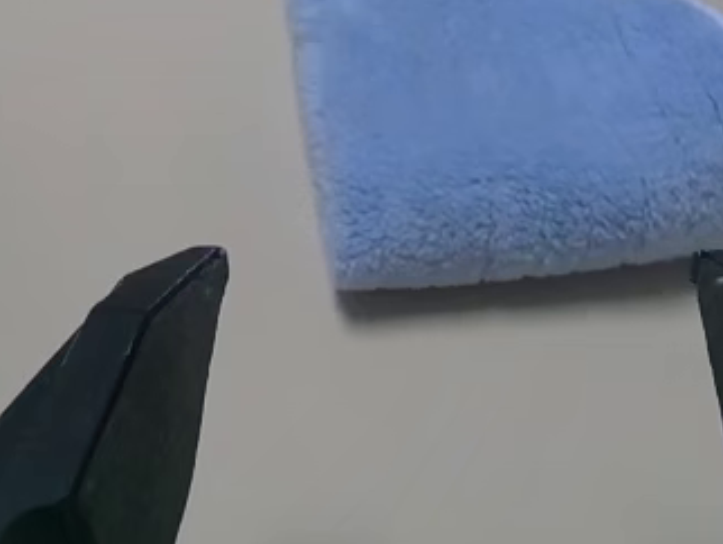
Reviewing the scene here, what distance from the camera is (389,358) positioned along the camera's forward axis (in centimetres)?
21.7

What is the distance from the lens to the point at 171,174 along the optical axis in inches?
9.84

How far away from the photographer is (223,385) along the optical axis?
207 millimetres

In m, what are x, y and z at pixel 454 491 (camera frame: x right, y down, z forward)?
(0.020, 0.047, 0.196)

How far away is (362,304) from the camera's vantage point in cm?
22.6

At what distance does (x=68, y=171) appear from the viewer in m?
0.247

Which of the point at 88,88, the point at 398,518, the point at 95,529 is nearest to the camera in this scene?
the point at 95,529

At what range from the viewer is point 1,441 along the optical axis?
0.082m

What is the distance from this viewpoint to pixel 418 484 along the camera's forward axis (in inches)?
7.72

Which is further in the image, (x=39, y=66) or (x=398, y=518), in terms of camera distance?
(x=39, y=66)

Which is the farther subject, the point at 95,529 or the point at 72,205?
the point at 72,205

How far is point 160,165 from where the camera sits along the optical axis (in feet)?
0.825

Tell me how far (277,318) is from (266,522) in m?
0.053

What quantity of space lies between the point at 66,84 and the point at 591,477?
0.190 meters

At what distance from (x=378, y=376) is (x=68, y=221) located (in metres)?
0.093

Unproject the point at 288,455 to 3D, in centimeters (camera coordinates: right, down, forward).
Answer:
(-1.6, 4.0, 19.8)

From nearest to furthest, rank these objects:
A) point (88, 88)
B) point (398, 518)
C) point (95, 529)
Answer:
1. point (95, 529)
2. point (398, 518)
3. point (88, 88)

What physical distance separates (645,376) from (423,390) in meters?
0.056

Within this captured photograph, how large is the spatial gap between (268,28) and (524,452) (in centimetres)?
17.2

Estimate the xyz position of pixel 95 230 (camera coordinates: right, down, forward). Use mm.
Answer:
(-70, -11, 234)

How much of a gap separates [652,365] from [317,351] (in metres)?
0.084

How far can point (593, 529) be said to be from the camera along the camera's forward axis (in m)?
0.193

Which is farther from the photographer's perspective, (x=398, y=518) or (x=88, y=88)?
(x=88, y=88)
